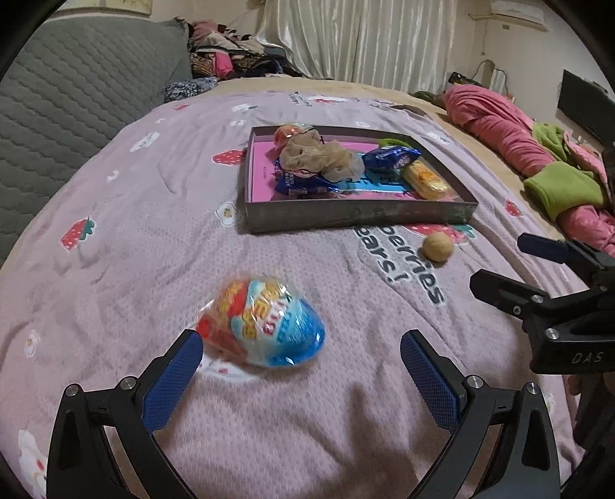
Determine whether the tray at column 346, row 219 is positioned farther from the camera than the spot at pixel column 255, row 86.
Answer:
no
Estimate how far from the lens the wrapped egg-shaped toy at column 269, row 326 is. Report lengths in inches. Reply in plain English.
Answer:
The wrapped egg-shaped toy at column 269, row 326 sits 4.7 in from the camera.
Is the spot at pixel column 386, row 164 more than 5.2 in from where the picture was taken?
Answer:
yes
Ranking the walnut at column 437, row 248 and the spot at pixel column 220, row 377 by distance from the camera, which comes out farther? Reply in plain English.
Answer:
Of the walnut at column 437, row 248 and the spot at pixel column 220, row 377, the one farther from the camera is the walnut at column 437, row 248.
